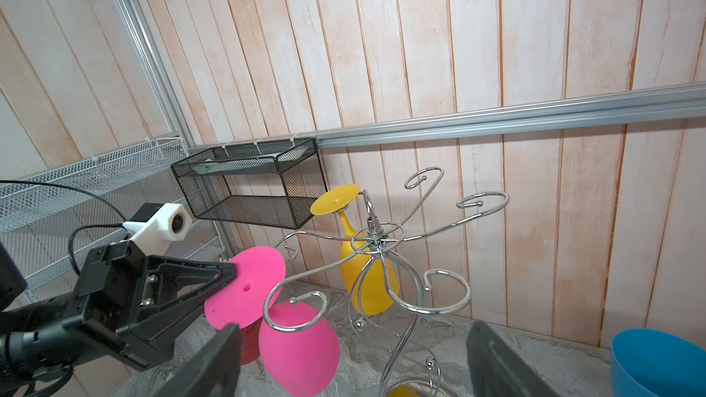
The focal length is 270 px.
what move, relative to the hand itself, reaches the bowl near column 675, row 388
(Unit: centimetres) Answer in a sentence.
The arm brings its fingertips to the bowl near column 675, row 388 by translating the gripper 34.1 cm right, 22.3 cm down and 10.0 cm forward.
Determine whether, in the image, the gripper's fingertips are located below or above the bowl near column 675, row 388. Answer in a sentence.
In the image, the gripper's fingertips are above the bowl near column 675, row 388.
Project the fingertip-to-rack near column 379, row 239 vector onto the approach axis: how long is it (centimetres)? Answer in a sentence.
The approach-axis offset between the TCP and the rack near column 379, row 239 is 16.1 cm.
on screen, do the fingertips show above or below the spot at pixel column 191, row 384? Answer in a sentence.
The fingertips appear above the spot at pixel column 191, row 384 in the image.
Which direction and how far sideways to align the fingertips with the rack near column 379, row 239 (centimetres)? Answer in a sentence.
The lateral offset of the rack near column 379, row 239 from the gripper fingertips is 2.8 cm right.
